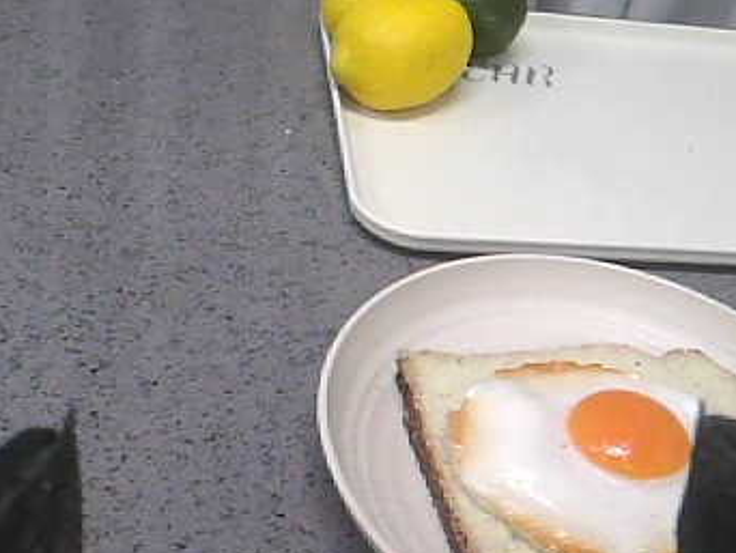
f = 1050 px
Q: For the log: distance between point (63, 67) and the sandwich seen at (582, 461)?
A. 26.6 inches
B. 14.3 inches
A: B.
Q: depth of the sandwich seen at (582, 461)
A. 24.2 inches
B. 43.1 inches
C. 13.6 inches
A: C.
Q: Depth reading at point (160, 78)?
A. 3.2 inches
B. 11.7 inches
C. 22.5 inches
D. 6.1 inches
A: C.
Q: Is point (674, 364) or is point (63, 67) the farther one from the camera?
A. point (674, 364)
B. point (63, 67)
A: B.
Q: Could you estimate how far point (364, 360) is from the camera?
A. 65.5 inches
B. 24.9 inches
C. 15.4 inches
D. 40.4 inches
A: C.
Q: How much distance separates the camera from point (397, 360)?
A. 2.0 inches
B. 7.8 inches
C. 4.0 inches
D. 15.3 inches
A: D.
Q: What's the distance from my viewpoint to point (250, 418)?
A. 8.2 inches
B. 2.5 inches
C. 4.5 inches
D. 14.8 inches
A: D.
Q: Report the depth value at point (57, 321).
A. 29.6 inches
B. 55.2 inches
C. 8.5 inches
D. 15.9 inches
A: D.
